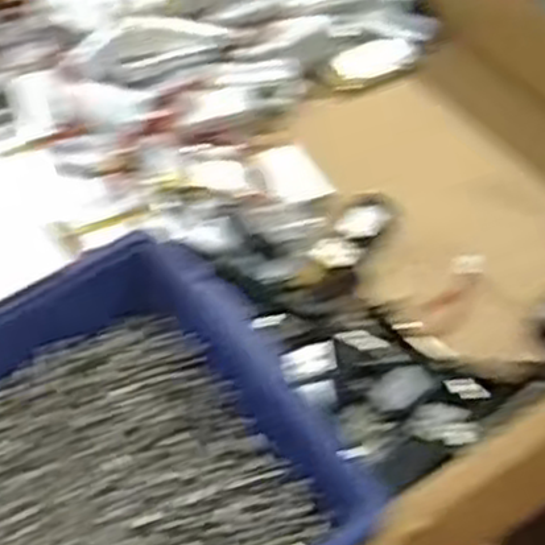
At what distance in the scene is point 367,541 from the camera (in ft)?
1.017

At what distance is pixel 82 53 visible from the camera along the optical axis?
501 millimetres

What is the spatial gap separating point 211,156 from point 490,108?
0.146 m

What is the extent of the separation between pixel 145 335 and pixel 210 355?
0.082ft

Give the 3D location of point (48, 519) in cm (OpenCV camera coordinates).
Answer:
(-7.4, 8.2, 33.8)

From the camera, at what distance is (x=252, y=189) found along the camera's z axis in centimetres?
45.8

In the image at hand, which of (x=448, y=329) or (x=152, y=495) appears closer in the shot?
(x=152, y=495)

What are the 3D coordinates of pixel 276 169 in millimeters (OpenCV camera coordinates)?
(2, -47, 468)

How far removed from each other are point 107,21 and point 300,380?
0.232 meters

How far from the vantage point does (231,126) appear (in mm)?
489

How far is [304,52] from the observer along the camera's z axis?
1.693ft

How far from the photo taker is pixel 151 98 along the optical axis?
0.480 m

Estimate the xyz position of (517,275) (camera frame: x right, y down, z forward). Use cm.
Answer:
(10.4, 0.1, 43.5)

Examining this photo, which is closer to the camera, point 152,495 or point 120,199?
point 152,495

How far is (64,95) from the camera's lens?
0.484m

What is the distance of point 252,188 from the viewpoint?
458mm

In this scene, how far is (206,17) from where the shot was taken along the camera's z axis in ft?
1.736

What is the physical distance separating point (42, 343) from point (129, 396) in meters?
0.036

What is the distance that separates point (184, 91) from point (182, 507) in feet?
0.711

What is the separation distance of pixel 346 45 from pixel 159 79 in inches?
3.99
